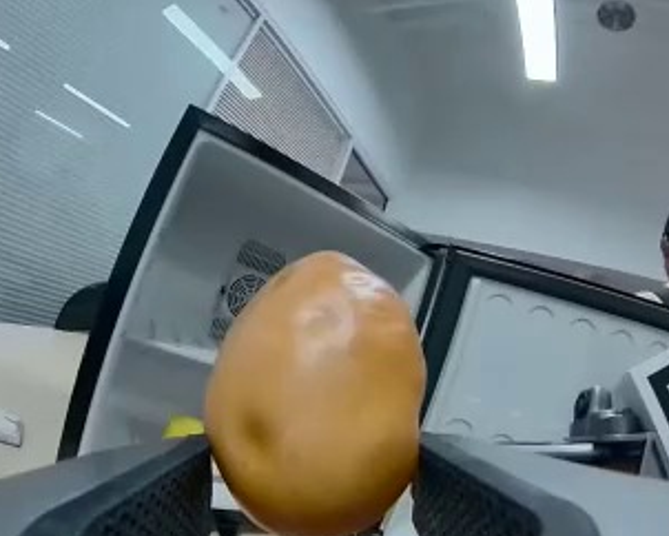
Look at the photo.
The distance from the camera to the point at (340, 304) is three inches.
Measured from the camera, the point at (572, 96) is ninety-four inches away.
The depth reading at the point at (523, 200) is ninety-nine inches.
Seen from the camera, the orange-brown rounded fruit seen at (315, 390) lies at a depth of three inches.
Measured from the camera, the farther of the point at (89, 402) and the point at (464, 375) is the point at (464, 375).
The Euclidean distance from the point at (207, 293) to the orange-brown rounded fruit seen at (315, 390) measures twenty inches.
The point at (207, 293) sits twenty-one inches from the camera.
